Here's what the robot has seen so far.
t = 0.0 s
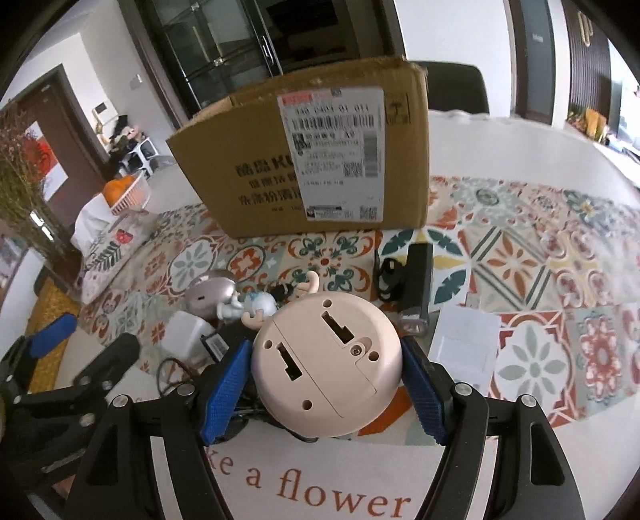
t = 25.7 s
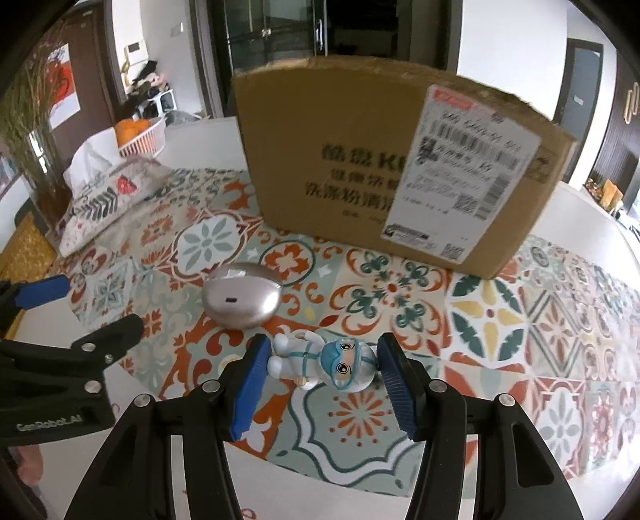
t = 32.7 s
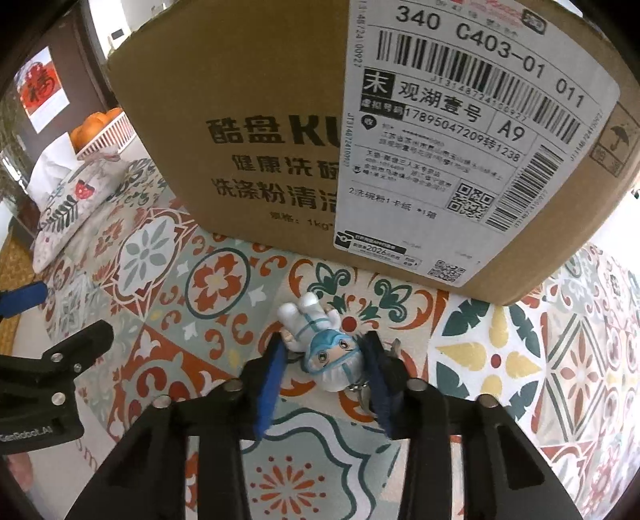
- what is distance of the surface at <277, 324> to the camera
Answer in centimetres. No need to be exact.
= 14
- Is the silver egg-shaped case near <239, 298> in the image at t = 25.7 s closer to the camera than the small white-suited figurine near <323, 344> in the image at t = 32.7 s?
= No
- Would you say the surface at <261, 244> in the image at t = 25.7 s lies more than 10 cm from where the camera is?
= Yes
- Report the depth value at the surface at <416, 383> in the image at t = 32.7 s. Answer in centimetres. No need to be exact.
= 8
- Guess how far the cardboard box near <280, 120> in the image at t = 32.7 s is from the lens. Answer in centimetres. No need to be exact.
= 7
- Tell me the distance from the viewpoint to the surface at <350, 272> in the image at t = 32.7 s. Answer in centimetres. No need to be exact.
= 15
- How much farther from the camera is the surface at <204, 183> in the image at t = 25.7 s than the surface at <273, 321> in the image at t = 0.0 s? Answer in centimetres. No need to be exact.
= 19
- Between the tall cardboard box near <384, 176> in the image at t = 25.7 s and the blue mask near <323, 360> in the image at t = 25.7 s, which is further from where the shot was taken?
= tall cardboard box
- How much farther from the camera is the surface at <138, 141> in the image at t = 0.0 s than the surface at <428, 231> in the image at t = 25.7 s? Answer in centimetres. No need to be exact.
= 109
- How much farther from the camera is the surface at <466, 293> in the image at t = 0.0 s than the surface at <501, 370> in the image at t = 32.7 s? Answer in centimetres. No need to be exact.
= 7
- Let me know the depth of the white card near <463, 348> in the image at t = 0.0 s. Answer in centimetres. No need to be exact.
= 14
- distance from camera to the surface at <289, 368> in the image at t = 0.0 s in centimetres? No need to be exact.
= 10
